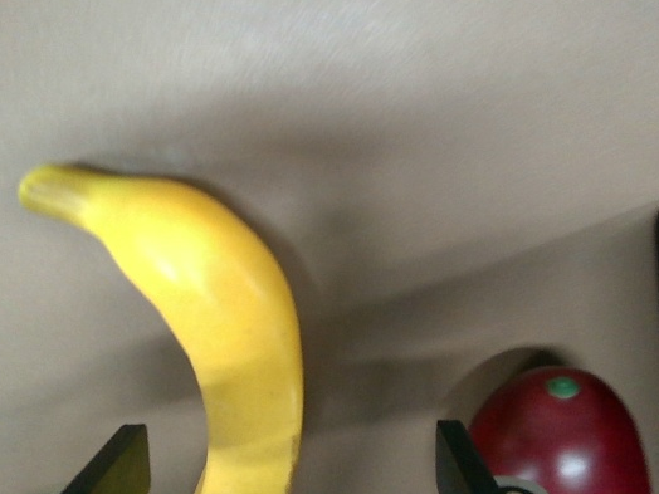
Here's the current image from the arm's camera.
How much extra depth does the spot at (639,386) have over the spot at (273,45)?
48 mm
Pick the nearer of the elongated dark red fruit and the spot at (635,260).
the elongated dark red fruit
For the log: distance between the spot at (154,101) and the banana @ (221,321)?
75 mm
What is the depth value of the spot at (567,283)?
185 mm
